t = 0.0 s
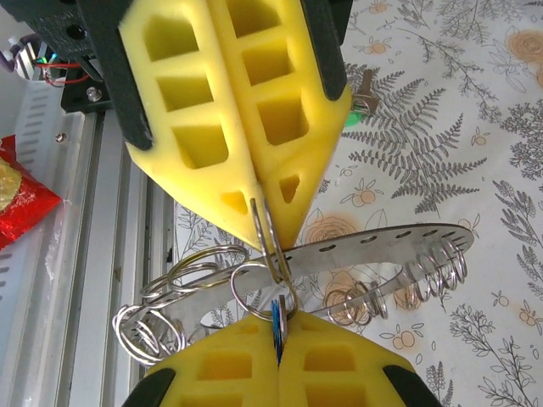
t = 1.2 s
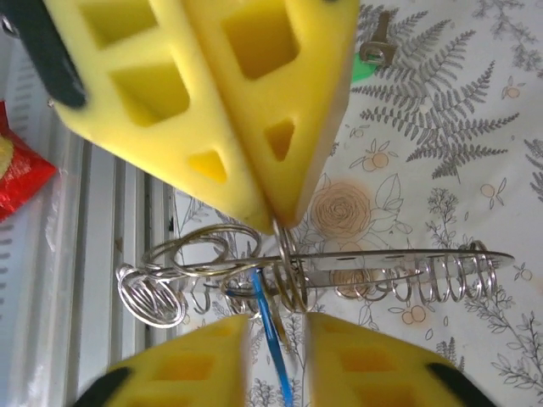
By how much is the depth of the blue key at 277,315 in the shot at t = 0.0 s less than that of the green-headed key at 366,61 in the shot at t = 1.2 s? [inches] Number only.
6.2

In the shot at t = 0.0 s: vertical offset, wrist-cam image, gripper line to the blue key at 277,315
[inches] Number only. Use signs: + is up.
0.4

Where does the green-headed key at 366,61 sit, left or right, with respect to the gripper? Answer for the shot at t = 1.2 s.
right

